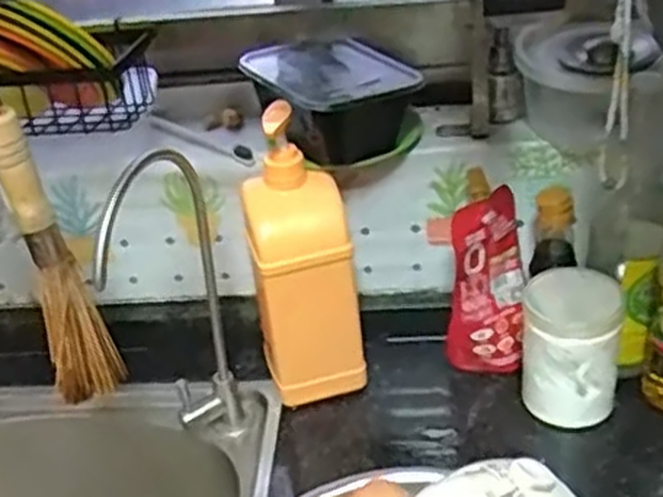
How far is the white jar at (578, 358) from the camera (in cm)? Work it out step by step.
Endpoints: (573, 267), (571, 429)
Actual size ~ 14.6 cm
Size in pixels = sqrt((573 - 571)**2 + (429 - 267)**2) = 162 px
Focal length ~ 850 px
Depth = focal length * actual size / size in pixels = 850 * 14.6 / 162 = 76.6 cm
